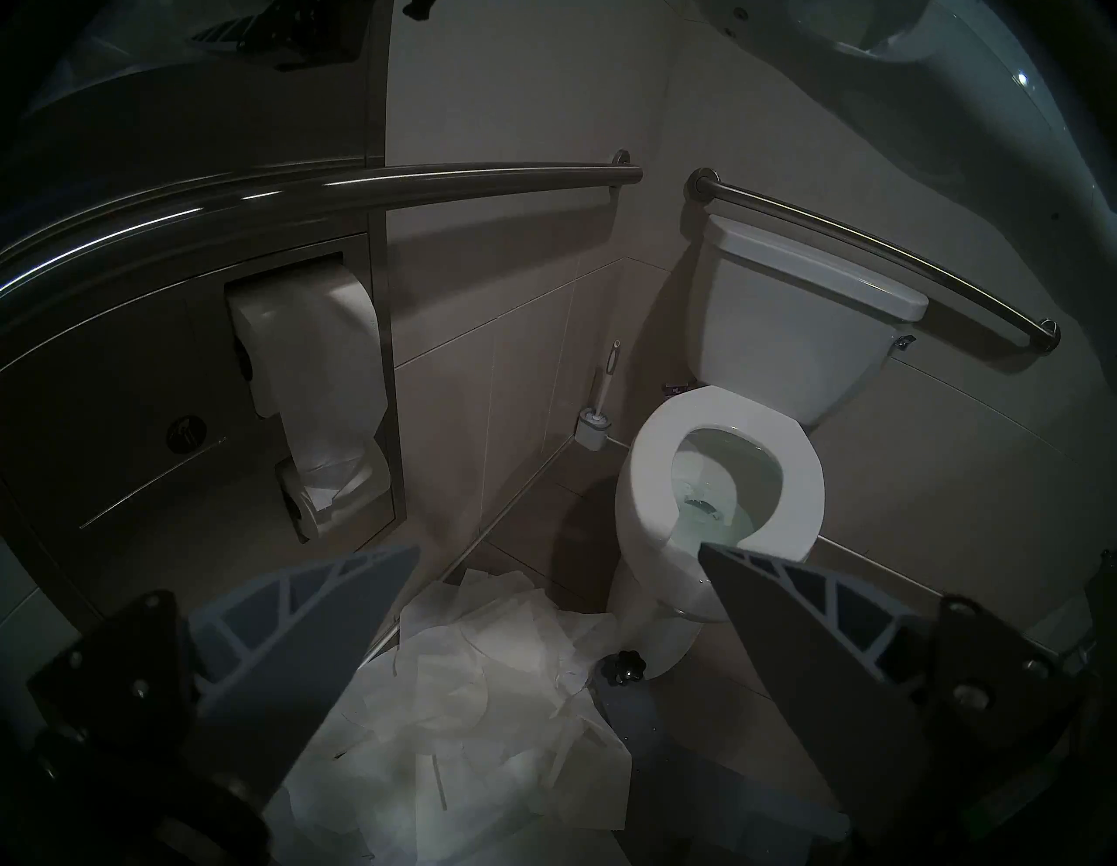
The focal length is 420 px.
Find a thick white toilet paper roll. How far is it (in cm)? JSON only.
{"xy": [304, 323], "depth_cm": 35.2}
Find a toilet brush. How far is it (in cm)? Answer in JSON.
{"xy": [595, 425], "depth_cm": 139.6}
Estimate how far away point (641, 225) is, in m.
1.074
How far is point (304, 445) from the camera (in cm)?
39.4
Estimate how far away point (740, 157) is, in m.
0.893
